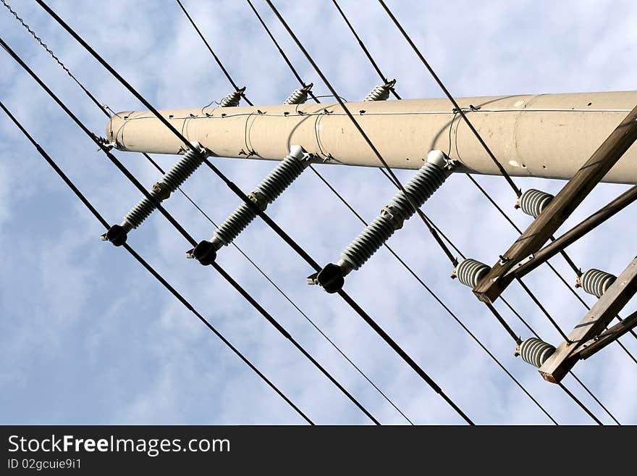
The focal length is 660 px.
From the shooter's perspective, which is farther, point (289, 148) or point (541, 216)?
point (289, 148)

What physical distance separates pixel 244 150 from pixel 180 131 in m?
1.75

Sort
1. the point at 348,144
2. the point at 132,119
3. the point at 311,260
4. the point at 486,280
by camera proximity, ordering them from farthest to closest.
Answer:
1. the point at 132,119
2. the point at 348,144
3. the point at 311,260
4. the point at 486,280

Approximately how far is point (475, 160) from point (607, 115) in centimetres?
160

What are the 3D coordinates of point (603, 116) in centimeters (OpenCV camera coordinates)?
(270, -115, 622)

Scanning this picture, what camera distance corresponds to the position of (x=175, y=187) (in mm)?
10891

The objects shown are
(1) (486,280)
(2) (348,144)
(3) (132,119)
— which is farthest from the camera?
(3) (132,119)

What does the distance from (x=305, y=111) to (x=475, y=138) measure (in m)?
3.08

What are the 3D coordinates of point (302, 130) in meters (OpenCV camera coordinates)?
(-0.23, -1.52, 9.28)

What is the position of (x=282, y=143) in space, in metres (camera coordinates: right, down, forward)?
(-0.53, -1.38, 9.66)

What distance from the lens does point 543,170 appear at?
22.5ft

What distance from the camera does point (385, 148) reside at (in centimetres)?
823

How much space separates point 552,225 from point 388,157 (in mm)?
2952

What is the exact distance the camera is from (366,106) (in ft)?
29.2

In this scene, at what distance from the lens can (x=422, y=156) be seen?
7.96 m

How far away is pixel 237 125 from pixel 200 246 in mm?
2496

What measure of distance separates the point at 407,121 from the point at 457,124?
0.76 metres

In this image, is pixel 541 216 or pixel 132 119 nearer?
pixel 541 216

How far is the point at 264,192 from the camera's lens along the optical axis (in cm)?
918

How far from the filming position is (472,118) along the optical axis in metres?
7.44

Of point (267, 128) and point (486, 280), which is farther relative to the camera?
point (267, 128)

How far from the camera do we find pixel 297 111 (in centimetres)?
971

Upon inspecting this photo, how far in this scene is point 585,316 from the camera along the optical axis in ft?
19.0
